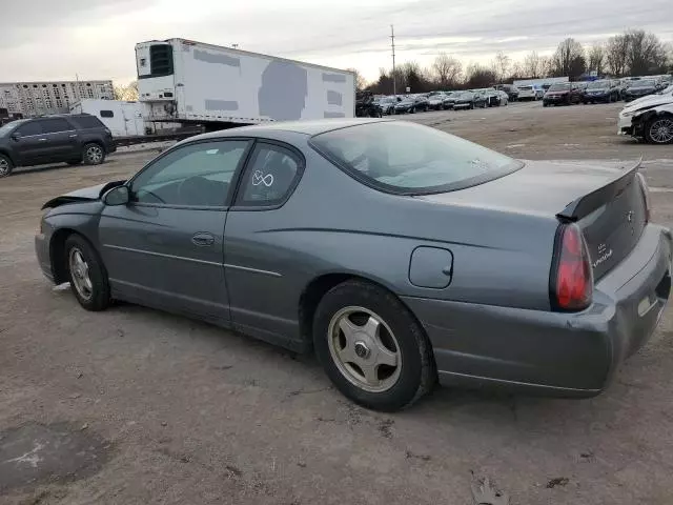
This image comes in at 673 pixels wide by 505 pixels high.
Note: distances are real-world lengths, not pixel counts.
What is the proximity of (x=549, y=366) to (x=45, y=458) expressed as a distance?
95.0 inches

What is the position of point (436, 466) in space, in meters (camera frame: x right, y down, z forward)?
(0.45, 0.95, 2.65)

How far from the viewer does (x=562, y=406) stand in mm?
3072

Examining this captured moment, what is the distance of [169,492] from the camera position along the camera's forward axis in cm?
260

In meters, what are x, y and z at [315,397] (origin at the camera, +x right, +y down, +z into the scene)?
(-0.11, 0.81, 3.34)

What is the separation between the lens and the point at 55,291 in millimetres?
5602

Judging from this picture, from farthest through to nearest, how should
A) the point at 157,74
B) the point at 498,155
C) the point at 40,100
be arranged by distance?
the point at 40,100, the point at 157,74, the point at 498,155

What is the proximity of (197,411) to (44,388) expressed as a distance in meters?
1.10

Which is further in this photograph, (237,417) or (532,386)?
(237,417)

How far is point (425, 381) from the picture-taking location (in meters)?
2.88

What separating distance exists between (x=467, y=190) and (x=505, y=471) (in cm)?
135

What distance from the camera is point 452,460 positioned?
8.82 ft

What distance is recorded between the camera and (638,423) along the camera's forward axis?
2.85 m

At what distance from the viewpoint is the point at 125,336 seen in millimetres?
4387

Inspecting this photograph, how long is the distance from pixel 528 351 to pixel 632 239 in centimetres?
97

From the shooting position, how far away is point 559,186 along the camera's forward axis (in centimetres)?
300

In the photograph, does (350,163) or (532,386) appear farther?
(350,163)

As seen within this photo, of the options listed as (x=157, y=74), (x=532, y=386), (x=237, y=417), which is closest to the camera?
(x=532, y=386)

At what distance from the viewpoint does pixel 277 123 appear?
4.02 meters

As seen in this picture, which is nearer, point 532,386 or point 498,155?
point 532,386

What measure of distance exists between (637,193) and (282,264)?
6.49 feet

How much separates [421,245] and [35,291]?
4.40 m

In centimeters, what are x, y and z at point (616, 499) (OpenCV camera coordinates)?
(111, 97, 236)
